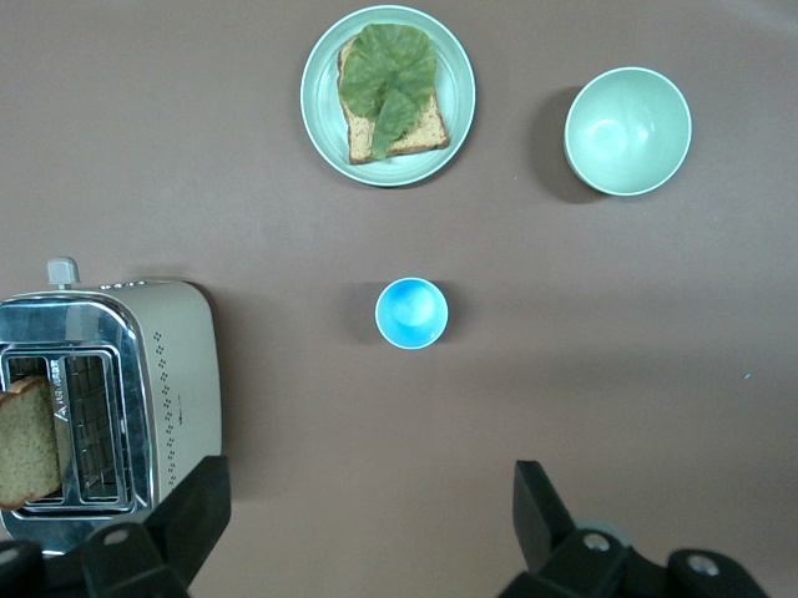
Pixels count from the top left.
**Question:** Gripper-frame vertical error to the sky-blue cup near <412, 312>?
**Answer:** up by 15 millimetres

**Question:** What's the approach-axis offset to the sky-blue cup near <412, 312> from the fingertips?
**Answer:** 430 millimetres

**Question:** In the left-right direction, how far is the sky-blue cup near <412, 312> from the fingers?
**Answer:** right by 21 millimetres

